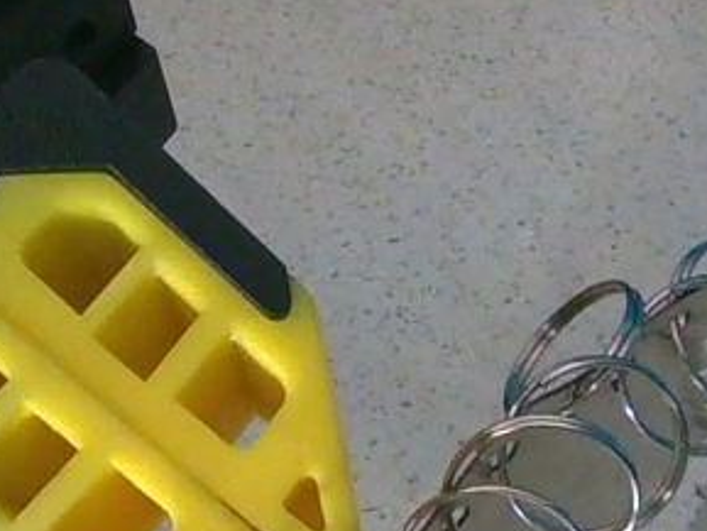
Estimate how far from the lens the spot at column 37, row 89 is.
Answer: approximately 10.6 cm
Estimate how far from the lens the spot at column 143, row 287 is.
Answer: approximately 10.6 cm
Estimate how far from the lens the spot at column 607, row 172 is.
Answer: approximately 39.2 cm
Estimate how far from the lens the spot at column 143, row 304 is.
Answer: approximately 10.7 cm
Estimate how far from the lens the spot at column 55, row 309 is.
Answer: approximately 10.2 cm
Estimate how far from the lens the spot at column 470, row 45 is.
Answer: approximately 45.9 cm
